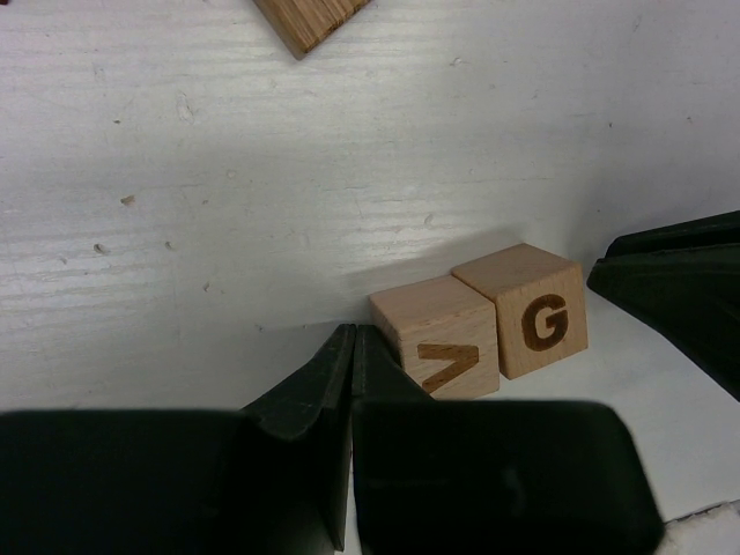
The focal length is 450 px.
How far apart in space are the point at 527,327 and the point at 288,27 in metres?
0.103

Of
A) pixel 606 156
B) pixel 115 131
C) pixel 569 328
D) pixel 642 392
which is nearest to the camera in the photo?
pixel 115 131

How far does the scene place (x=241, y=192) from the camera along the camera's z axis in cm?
12.8

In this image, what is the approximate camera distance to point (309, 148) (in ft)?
0.425

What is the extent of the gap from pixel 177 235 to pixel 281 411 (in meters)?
0.073

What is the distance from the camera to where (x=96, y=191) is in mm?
118

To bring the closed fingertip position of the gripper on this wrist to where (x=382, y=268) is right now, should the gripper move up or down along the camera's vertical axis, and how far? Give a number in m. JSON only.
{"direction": "up", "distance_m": 0.028}

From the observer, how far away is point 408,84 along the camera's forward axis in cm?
13.2

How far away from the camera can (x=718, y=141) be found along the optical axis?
0.169 m

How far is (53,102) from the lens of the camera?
11.0 centimetres

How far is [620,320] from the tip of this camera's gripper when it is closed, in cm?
11.3

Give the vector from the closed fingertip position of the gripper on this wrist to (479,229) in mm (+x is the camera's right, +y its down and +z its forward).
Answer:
(43, -42, 4)

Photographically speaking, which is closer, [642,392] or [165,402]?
[165,402]

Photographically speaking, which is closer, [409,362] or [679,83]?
[409,362]

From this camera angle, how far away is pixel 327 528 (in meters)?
0.073

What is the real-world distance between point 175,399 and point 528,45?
0.156m

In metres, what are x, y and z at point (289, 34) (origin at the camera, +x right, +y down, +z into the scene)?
(-0.022, -0.060, 0.109)

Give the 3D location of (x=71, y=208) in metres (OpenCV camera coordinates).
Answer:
(-0.081, -0.019, 0.118)

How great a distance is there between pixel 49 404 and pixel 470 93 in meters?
0.156

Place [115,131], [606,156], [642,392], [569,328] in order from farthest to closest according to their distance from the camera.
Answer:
[642,392]
[606,156]
[569,328]
[115,131]

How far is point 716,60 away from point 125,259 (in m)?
0.207

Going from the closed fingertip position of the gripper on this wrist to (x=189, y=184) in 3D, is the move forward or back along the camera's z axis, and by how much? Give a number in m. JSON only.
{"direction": "back", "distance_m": 0.024}

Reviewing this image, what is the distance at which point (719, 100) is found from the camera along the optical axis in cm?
16.4

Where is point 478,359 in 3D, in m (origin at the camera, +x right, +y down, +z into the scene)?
(0.029, 0.023, 0.131)

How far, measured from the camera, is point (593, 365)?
0.186 m

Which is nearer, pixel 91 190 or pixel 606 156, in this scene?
pixel 91 190

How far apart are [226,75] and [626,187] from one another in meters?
0.140
